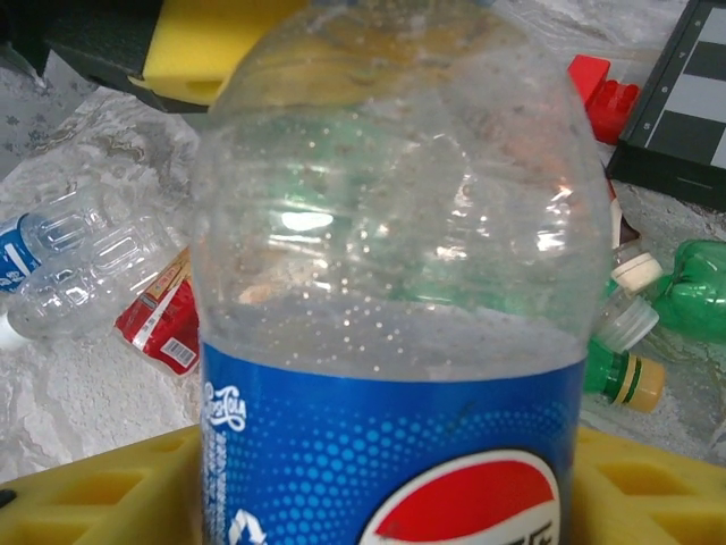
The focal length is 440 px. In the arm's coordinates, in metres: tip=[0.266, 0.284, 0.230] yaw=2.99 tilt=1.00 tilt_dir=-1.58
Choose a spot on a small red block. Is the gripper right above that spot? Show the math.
Small red block: pixel (601, 91)
Going straight down, the gripper lands at: (369, 440)
Gap right in the image ≈ 0.165 m
Gap up in the image ≈ 0.301 m
Image right, in the arm's axes = (cos(yaw), sin(yaw)) = (cos(2.99), sin(2.99)) = (-0.989, 0.151)
Image up, in the arm's axes = (-sin(yaw), cos(yaw)) = (-0.151, -0.989)
Move = gap right · image right + gap up · image up = 0.165 · (-0.989, 0.151) + 0.301 · (-0.151, -0.989) = (-0.209, -0.273) m
Target = tip + move = (0.266, 0.284) + (-0.209, -0.273) = (0.057, 0.011) m
Distance to move = √((-0.209)² + (-0.273)²) = 0.344 m
Lined up (within 0.02 m)? 0.344 ≥ 0.02, so no
